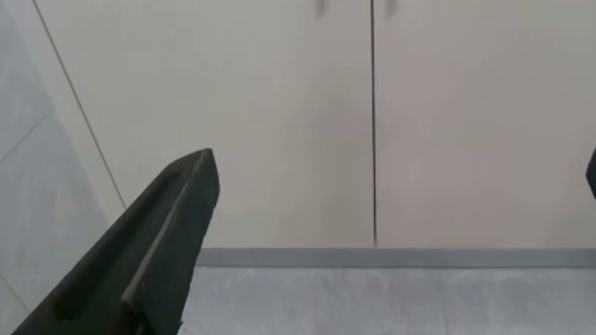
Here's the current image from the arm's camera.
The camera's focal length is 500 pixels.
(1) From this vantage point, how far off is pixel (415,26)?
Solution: Roughly 23.7 inches from the viewpoint.
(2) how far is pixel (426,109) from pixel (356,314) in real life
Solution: About 16.3 inches, straight-line.
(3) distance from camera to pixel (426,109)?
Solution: Close to 26.6 inches.
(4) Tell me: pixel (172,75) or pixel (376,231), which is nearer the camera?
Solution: Pixel (172,75) is the nearer one.
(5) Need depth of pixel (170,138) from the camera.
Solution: It's about 29.8 inches away.
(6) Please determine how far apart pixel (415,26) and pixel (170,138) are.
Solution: 15.2 inches
